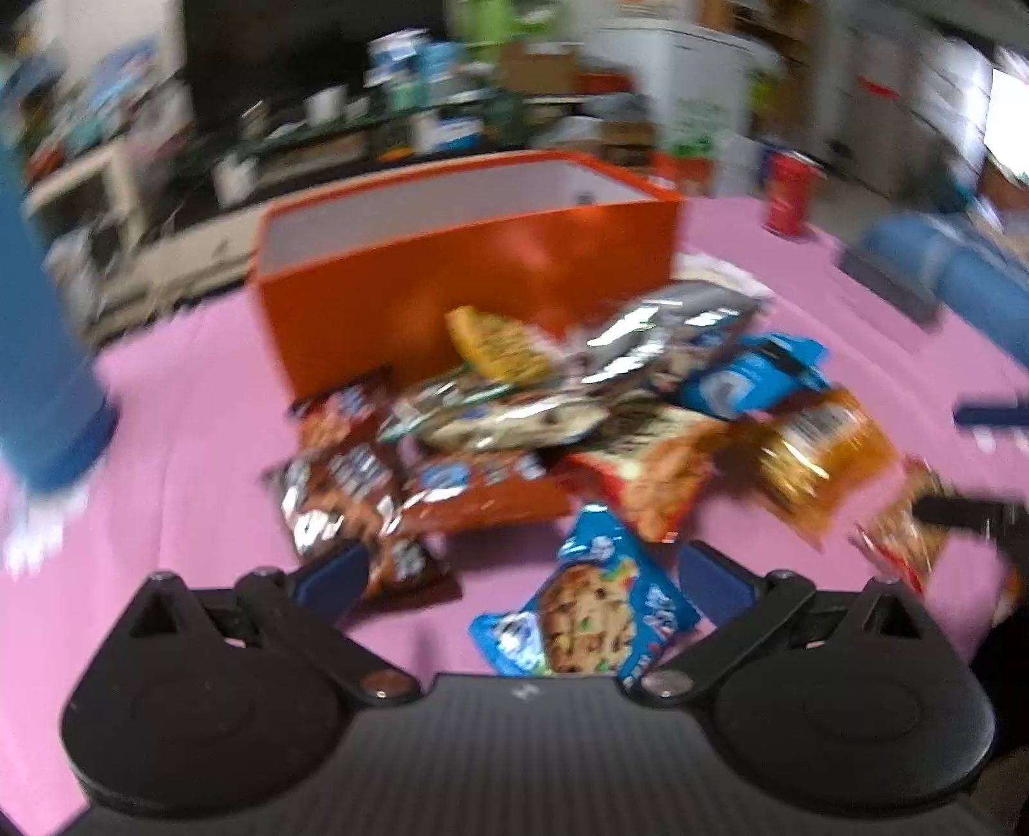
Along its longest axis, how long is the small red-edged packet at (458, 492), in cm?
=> I'd put the small red-edged packet at (458, 492) at 6.4 cm.
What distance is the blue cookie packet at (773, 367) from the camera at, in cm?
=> About 20.8 cm.
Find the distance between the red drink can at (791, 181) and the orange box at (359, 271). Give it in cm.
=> Roughly 55.3 cm.
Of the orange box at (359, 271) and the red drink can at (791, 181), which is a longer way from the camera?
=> Farther: the red drink can
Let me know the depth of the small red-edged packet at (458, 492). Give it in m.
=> About 0.193 m from the camera.
